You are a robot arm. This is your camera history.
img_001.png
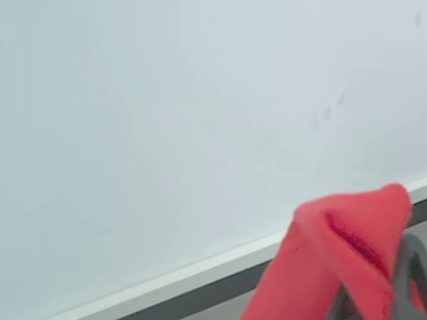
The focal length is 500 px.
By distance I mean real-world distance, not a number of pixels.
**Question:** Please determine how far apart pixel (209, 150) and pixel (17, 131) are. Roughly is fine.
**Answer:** 150 mm

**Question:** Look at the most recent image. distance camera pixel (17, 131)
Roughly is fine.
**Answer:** 452 mm

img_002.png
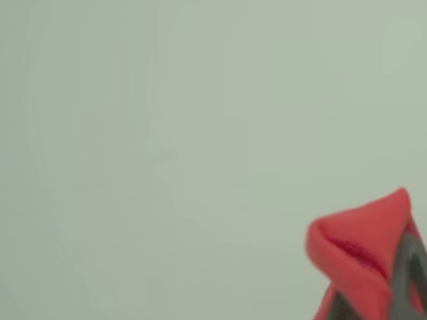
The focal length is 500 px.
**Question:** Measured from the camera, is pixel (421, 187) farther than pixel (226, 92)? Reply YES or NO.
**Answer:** YES

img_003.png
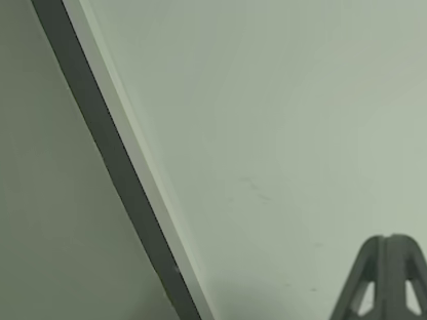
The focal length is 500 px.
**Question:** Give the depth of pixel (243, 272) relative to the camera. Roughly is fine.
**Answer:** 764 mm

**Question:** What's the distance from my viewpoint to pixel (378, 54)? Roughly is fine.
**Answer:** 568 mm

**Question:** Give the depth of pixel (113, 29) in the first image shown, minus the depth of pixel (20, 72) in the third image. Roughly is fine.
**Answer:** -279 mm

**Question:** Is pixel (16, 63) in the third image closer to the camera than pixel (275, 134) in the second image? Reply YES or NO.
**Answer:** NO

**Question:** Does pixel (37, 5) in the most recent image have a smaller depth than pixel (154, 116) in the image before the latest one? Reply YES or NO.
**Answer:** NO

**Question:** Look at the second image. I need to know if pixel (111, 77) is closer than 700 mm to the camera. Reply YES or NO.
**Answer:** YES

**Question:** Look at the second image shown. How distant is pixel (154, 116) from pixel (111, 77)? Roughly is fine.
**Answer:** 51 mm

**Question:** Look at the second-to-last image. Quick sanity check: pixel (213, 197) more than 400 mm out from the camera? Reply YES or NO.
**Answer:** YES

